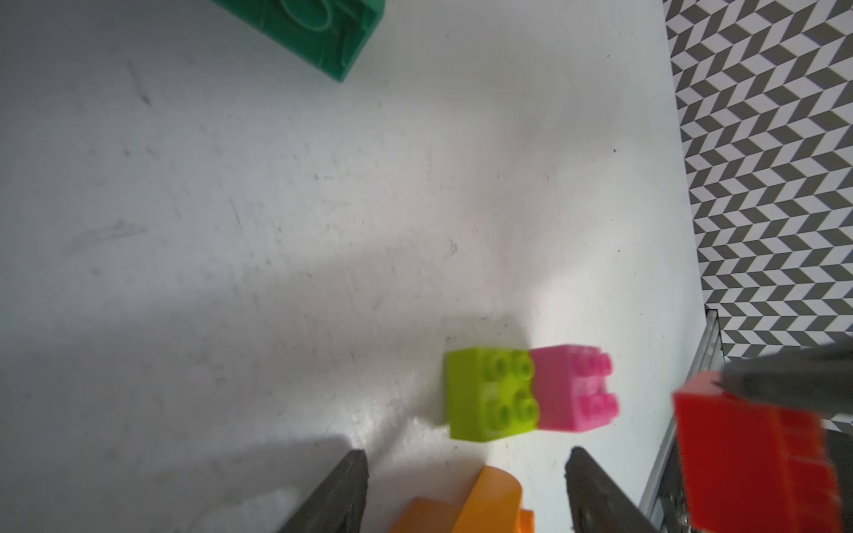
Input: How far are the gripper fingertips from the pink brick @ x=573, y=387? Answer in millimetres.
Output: Around 58 mm.
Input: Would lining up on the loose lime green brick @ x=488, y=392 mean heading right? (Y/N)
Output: Y.
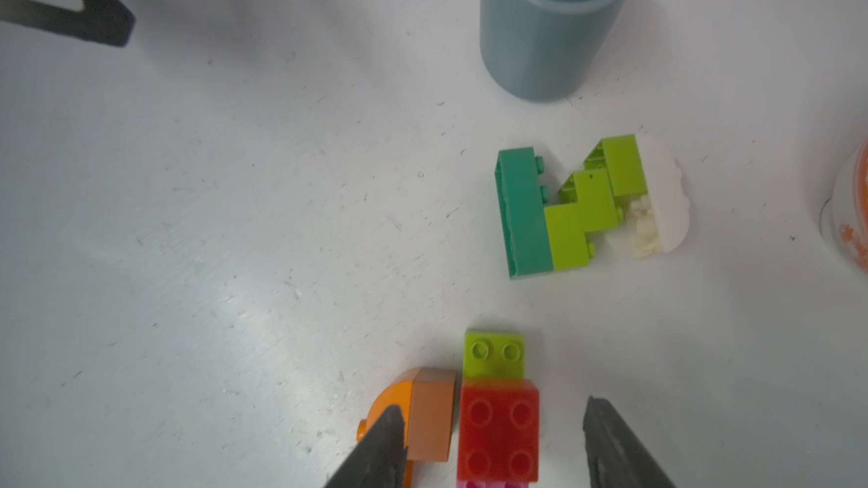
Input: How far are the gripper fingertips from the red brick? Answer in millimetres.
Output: Around 41 mm.
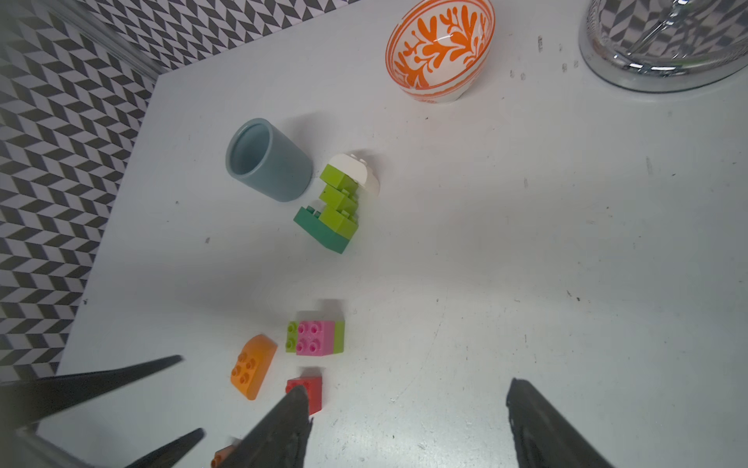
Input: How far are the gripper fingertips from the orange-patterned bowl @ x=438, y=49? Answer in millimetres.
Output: Around 347 mm.
